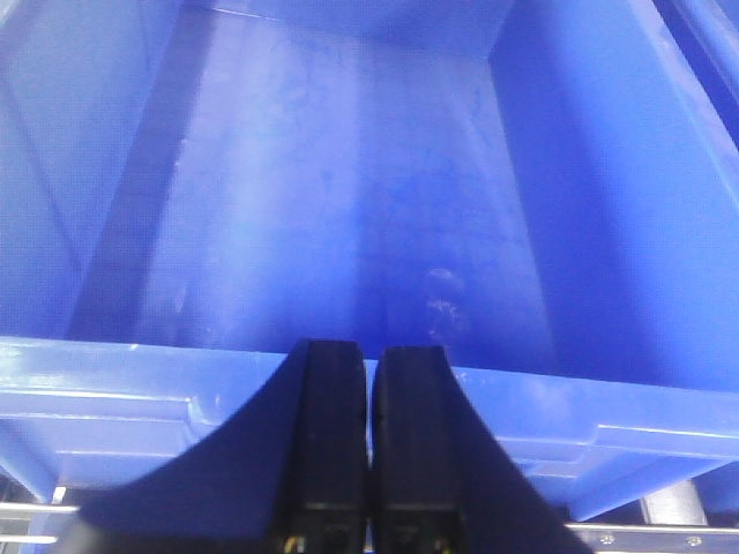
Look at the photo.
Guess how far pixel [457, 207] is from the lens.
46.2 centimetres.

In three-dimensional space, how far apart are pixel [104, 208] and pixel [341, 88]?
24.3 centimetres.

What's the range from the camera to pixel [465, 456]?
8.2 centimetres.

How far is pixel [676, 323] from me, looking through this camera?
28.7 centimetres.

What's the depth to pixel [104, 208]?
38.5 centimetres.

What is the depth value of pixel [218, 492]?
6.5 centimetres.

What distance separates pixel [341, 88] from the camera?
52.8 centimetres.

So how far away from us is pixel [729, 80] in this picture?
33.6 centimetres.

